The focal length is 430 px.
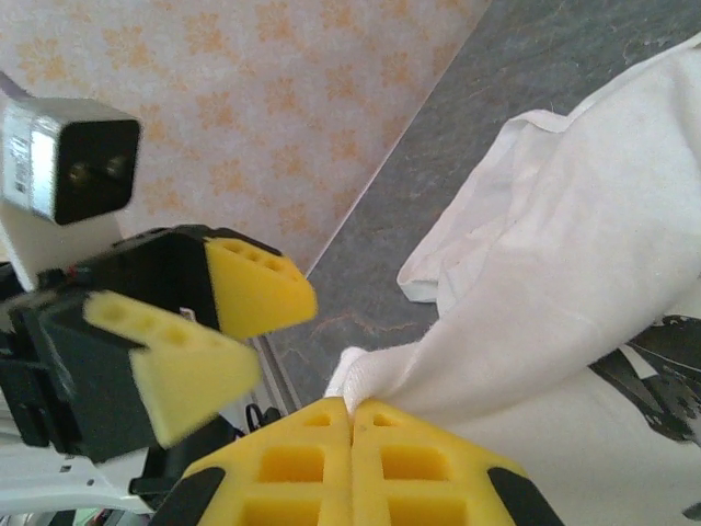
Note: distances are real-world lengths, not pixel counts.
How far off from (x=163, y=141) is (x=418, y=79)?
40.2 cm

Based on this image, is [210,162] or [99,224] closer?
[99,224]

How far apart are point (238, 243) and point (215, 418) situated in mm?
269

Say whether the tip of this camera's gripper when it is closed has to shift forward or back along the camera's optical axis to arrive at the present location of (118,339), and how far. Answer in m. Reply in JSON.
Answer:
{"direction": "forward", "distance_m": 0.042}

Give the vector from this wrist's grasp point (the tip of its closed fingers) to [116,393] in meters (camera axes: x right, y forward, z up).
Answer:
(-0.078, 0.046, -0.009)

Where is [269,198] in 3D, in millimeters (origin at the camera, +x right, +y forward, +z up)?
(-132, 666, 94)

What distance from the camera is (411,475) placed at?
73mm

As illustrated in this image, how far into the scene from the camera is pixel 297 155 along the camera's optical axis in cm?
65.8

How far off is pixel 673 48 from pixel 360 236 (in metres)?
0.371

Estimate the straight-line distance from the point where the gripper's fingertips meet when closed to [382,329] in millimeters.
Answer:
368

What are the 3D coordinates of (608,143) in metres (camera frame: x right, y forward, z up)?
(0.150, 0.252, 0.069)

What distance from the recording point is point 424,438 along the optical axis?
0.073 meters

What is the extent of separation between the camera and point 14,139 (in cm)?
14.5

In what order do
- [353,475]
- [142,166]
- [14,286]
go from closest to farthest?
[353,475]
[14,286]
[142,166]

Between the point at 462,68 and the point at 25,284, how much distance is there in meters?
0.566

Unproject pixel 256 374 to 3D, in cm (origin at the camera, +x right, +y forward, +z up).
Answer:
(-3.6, 15.5, -4.2)

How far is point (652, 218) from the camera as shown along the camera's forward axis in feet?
0.718

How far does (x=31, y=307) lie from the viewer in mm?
143

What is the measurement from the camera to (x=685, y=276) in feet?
0.680

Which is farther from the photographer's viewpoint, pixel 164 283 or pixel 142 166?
pixel 142 166

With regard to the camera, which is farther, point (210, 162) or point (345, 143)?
point (345, 143)

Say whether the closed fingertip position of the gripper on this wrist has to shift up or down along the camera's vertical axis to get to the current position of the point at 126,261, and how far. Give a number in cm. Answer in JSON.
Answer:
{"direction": "up", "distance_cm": 3.4}

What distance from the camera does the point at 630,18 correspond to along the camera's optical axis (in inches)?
15.63

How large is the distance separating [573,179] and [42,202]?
261 millimetres

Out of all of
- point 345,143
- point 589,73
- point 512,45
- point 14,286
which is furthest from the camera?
point 345,143

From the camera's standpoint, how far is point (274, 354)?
607mm

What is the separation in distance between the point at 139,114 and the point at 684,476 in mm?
632
